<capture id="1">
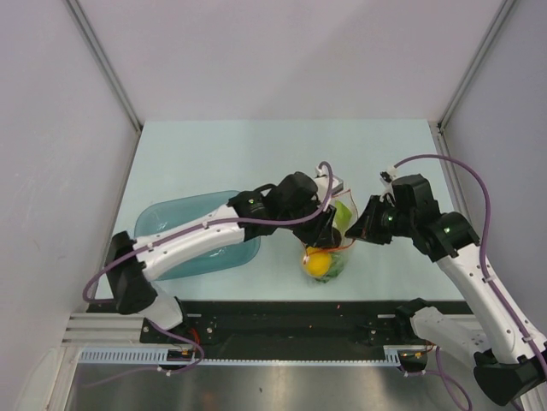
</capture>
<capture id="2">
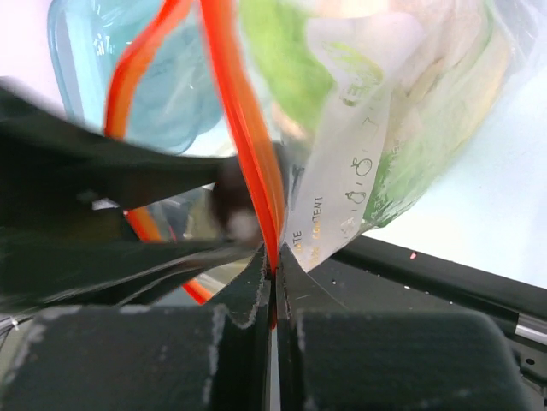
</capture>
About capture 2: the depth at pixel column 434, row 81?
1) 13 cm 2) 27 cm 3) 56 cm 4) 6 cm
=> 2
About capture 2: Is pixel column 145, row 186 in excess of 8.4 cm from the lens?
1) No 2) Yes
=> 2
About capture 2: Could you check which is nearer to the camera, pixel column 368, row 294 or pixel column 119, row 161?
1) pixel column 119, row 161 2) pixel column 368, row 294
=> 1
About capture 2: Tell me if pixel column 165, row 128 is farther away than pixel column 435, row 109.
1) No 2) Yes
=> 2
